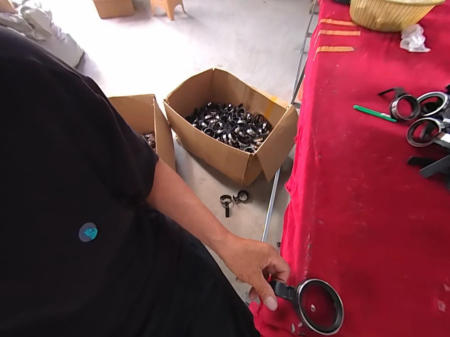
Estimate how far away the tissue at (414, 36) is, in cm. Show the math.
Edges: (400, 48), (428, 48)
Actual span ≈ 11.5 cm
Apparent span = 428 − 400 = 28 px
Focal length ≈ 190 px
Depth = focal length × actual span / apparent span = 190 × 11.5 / 28 = 78.0 cm
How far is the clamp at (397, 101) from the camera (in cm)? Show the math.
Edges: (392, 87), (411, 120)
Actual span ≈ 11.2 cm
Apparent span = √((411 − 392)² + (120 − 87)²) = 38 px
Depth = focal length × actual span / apparent span = 190 × 11.2 / 38 = 56.0 cm
